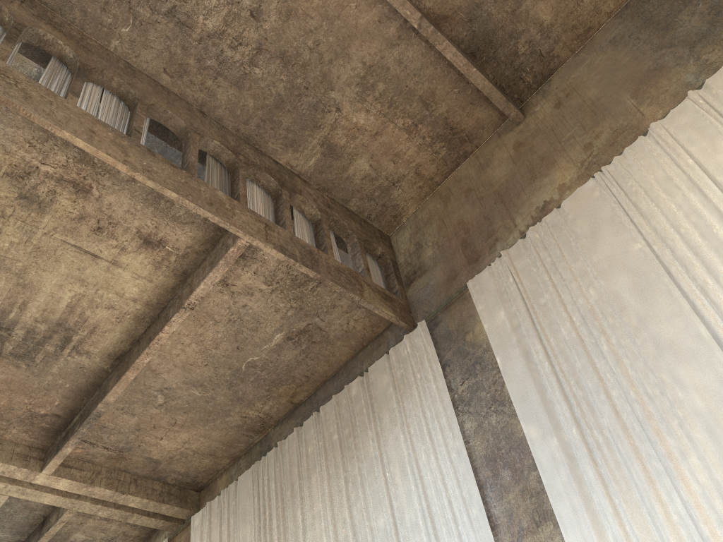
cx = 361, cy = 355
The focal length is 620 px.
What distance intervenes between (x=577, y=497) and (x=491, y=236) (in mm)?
4871

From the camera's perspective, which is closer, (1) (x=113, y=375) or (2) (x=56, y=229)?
(2) (x=56, y=229)

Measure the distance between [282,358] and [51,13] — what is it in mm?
6537

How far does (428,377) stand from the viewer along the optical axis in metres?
10.1

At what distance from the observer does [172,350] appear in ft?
37.1

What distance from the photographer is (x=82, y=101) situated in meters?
8.73

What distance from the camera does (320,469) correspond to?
37.2 ft

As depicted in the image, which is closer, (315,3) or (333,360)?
(315,3)

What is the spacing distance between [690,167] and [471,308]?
3.67 meters

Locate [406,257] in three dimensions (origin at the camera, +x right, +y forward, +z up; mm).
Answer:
(877, 12131, 1910)

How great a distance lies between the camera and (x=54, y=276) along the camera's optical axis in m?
9.76

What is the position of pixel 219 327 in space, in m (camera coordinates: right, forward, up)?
(-2.54, 11.07, 0.50)

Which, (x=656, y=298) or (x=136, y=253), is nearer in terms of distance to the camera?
(x=656, y=298)

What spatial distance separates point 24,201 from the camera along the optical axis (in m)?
8.75

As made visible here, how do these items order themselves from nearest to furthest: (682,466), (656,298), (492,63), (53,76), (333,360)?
(682,466) → (656,298) → (53,76) → (492,63) → (333,360)

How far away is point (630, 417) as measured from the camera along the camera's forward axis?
724 centimetres

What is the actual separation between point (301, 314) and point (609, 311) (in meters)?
5.31

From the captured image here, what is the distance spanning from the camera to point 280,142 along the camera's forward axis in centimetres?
1101

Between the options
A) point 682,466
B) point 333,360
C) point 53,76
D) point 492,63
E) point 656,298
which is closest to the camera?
point 682,466

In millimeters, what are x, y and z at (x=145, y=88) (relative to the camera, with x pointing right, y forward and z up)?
(-3321, 9523, 4089)

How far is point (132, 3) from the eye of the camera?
9089mm

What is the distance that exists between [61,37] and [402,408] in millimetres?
7439

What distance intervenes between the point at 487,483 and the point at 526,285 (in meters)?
2.97
